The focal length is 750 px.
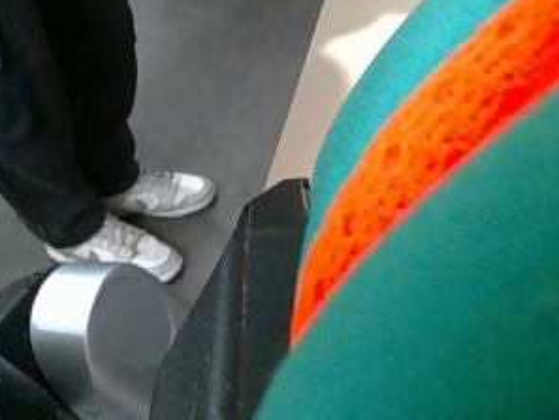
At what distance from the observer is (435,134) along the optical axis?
0.206 ft

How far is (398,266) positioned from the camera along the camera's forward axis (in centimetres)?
6.3

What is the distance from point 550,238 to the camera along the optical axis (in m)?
0.056

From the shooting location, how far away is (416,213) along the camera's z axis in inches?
2.47

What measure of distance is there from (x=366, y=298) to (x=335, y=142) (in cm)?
1.8

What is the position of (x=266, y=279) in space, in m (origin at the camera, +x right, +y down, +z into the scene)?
(-0.001, 0.007, 0.077)

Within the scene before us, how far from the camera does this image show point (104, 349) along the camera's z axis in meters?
0.344

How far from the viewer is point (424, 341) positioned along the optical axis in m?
0.061

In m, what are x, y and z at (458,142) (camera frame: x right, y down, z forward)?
(0.015, -0.006, 0.061)

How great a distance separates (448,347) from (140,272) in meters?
0.329

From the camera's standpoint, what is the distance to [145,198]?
1.228m

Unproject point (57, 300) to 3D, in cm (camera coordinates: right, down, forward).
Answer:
(-10.1, 4.1, 34.5)

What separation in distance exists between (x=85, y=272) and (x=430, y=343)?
1.045 ft

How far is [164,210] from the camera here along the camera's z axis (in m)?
1.231

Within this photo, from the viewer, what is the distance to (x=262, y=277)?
0.077 meters
